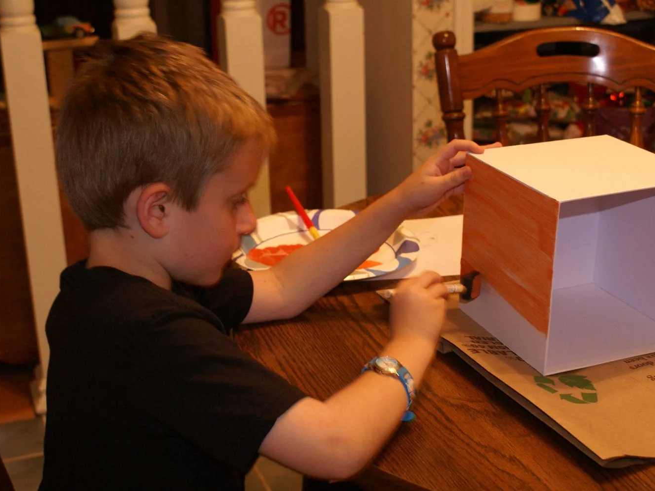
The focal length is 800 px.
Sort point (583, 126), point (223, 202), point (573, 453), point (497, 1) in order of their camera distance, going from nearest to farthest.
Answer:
1. point (573, 453)
2. point (223, 202)
3. point (583, 126)
4. point (497, 1)

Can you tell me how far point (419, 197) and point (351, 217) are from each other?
0.23 m

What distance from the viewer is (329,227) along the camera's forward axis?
1.26 meters

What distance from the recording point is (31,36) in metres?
1.66

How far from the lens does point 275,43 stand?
2142 mm

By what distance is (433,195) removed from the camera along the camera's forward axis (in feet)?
3.45

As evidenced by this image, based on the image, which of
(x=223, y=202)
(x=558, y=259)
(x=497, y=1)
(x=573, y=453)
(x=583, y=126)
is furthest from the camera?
(x=497, y=1)

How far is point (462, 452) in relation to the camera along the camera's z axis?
71 cm

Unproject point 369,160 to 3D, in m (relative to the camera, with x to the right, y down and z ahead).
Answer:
(0.12, -0.25, 2.32)

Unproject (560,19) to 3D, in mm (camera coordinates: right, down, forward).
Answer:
(657, -637, 2256)

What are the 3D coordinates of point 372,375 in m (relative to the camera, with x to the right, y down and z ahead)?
(0.04, 0.13, 0.80)

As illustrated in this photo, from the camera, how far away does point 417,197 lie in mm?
1060

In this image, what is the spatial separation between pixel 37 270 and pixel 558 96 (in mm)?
1542

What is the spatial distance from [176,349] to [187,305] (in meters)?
0.06

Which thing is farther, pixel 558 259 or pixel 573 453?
pixel 558 259

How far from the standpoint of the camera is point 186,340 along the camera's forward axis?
0.75 m

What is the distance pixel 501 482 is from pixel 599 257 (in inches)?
17.3

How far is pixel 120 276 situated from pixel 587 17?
1.81 m

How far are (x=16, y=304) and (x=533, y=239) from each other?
1635mm

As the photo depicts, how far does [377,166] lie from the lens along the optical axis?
228 cm

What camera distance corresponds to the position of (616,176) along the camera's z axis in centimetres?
82

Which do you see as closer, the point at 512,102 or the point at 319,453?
the point at 319,453

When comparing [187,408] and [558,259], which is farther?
[558,259]
